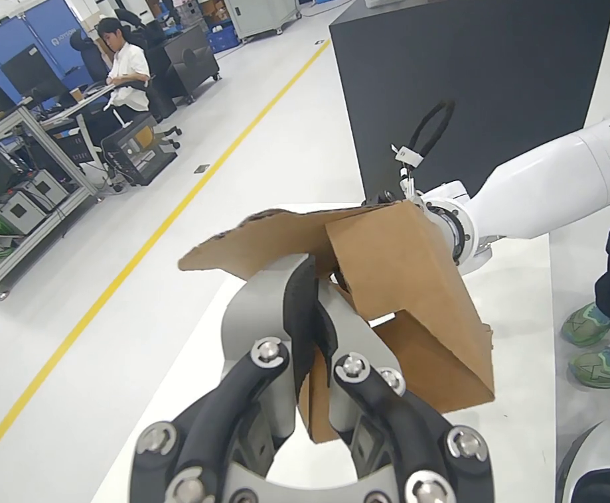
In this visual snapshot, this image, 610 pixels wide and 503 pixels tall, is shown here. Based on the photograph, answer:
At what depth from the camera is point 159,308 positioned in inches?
67.33

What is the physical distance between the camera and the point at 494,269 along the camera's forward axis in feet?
1.654

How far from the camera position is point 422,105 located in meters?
1.048

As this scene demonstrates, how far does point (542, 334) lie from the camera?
411mm

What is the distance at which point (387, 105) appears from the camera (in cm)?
109.4

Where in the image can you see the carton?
(407,275)

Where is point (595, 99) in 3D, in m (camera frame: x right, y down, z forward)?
(1.731, -0.916, 1.830)

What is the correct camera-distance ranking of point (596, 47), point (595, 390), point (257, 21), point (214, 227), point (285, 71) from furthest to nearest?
point (257, 21) → point (285, 71) → point (214, 227) → point (595, 390) → point (596, 47)

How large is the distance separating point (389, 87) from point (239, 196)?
139.1cm

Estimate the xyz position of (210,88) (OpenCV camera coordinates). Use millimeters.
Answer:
(-1244, -2146, 4368)

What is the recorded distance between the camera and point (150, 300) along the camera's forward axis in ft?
5.846

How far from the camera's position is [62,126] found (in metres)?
2.784

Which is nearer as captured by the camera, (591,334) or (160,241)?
(591,334)

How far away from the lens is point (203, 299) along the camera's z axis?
165.5cm

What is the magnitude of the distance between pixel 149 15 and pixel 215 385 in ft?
15.729

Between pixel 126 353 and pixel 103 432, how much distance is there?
383 millimetres

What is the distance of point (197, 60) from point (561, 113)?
432.4 cm

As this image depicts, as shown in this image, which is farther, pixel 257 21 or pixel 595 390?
pixel 257 21
